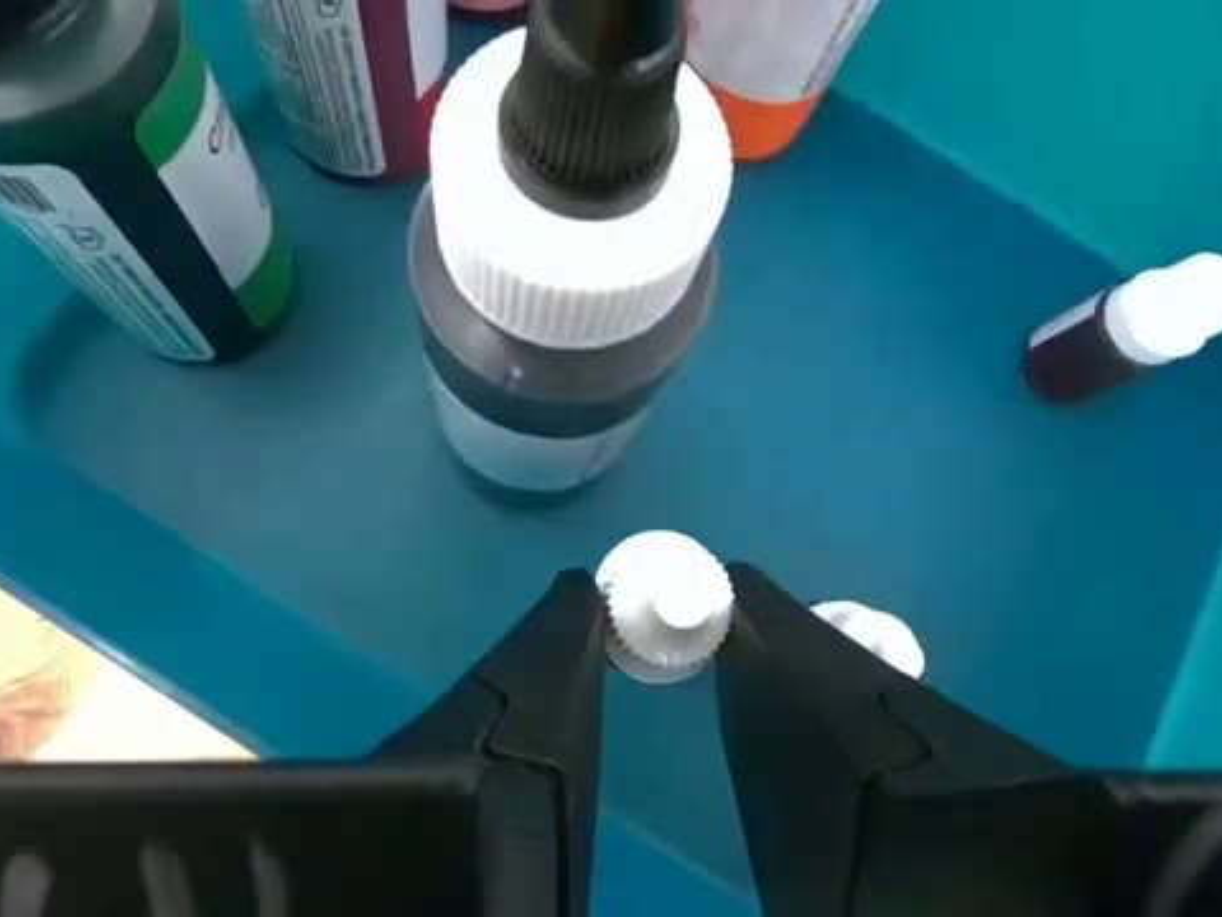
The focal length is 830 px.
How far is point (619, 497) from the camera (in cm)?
16.9
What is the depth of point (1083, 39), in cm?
16.3
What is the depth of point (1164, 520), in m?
0.187
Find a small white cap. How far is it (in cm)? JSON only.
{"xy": [660, 607], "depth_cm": 9.5}
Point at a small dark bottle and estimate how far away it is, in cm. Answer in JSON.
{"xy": [1149, 324], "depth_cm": 15.4}
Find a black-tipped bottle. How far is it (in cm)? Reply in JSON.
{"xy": [574, 281], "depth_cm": 7.3}
